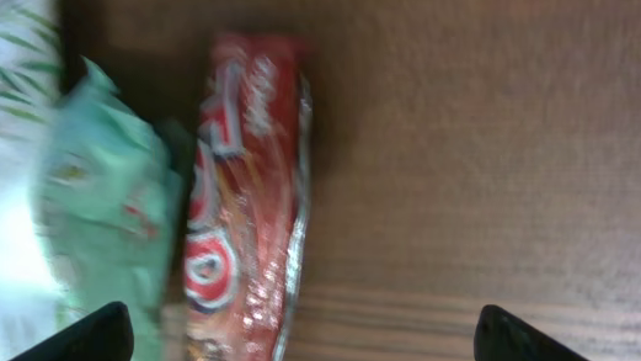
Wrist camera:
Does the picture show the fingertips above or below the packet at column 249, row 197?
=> below
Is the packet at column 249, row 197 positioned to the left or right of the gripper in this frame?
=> left
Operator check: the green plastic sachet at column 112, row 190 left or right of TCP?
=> left
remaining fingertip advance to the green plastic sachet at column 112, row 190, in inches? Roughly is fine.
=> around 2 inches
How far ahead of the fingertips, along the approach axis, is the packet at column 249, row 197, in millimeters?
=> around 51 millimeters
